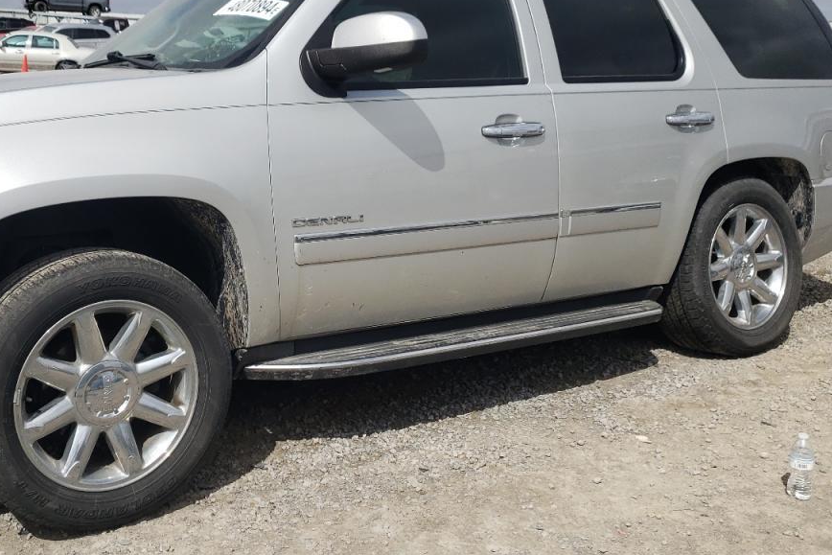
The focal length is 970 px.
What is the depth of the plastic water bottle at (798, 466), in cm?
322.3
